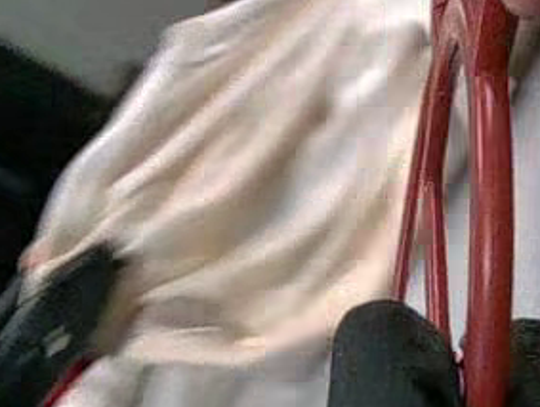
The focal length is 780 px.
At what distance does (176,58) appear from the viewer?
33.1 centimetres

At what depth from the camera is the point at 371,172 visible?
287 mm

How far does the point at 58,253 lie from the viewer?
312 mm

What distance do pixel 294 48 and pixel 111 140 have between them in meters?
0.082

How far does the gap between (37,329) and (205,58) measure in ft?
0.412

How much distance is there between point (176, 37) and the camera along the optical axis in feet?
1.106

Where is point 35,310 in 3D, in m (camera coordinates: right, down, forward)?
(-0.087, 0.041, 0.301)

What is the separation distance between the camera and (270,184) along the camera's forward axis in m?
0.310

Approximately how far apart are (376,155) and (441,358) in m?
0.219

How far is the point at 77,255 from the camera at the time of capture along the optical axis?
1.019 feet

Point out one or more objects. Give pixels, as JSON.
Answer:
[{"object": "hanger", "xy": [485, 128]}]

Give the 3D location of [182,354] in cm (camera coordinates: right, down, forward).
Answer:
(-3.4, 6.0, 30.7)

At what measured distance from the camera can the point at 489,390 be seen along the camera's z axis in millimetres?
69

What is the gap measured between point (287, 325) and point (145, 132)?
3.78 inches

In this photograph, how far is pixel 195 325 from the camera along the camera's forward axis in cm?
31.9
